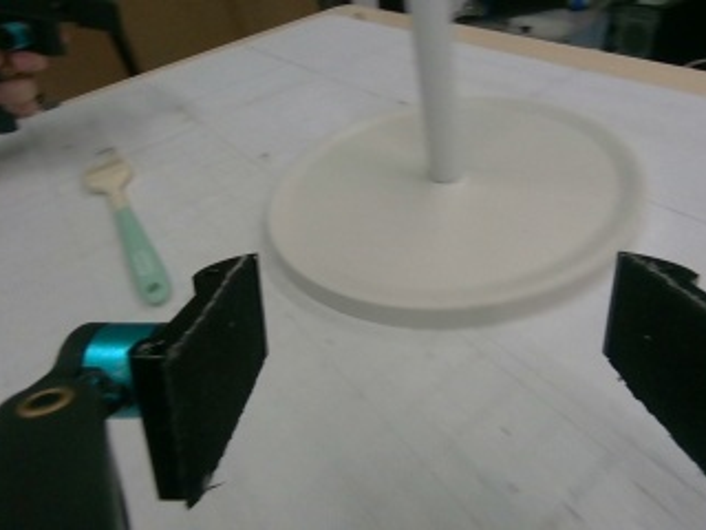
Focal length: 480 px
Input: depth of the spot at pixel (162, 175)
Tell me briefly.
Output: The depth of the spot at pixel (162, 175) is 36.3 centimetres.
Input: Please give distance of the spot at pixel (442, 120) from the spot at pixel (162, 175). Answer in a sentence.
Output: The actual distance between the spot at pixel (442, 120) and the spot at pixel (162, 175) is close to 22.2 centimetres.
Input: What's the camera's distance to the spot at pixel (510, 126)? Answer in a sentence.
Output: From the viewpoint of this photo, the spot at pixel (510, 126) is 29.8 centimetres away.
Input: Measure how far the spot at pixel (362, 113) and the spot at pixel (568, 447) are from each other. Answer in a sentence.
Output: Taking depth into account, the spot at pixel (362, 113) and the spot at pixel (568, 447) are 29.8 centimetres apart.
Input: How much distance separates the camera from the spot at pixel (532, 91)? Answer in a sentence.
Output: In this image, the depth of the spot at pixel (532, 91) is roughly 35.8 centimetres.
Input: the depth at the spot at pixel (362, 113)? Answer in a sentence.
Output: Looking through the camera, the spot at pixel (362, 113) is about 38.2 centimetres away.
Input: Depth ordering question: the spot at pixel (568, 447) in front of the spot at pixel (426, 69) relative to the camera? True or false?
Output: true
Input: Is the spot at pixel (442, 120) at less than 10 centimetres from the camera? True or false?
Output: false
